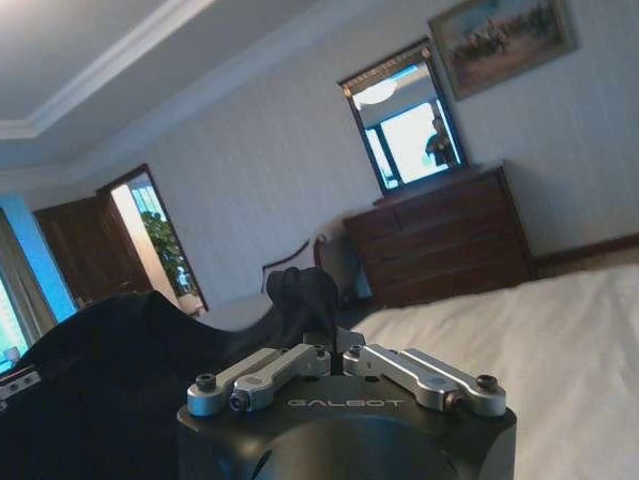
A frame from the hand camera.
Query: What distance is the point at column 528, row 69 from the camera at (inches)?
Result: Approximately 112.5 in.
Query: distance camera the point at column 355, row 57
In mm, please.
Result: 3286 mm, roughly.
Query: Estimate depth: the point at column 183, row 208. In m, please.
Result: Roughly 4.411 m.
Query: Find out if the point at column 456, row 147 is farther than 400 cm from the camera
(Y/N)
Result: N.
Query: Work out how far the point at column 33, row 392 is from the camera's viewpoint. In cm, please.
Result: It's about 31.3 cm away.
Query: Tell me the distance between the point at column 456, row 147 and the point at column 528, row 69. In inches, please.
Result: Around 26.5 in, point to point.
